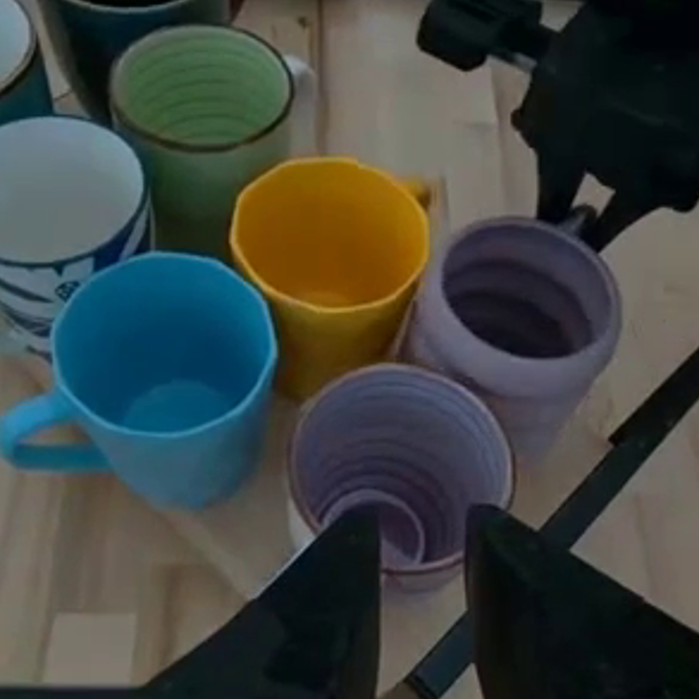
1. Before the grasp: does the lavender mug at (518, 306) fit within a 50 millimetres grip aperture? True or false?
False.
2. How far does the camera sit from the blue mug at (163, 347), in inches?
14.4
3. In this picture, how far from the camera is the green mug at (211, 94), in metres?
0.376
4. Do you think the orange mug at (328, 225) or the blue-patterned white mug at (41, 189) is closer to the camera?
blue-patterned white mug
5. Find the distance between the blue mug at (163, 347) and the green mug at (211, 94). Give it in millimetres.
127
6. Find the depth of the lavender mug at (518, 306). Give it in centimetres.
35.6
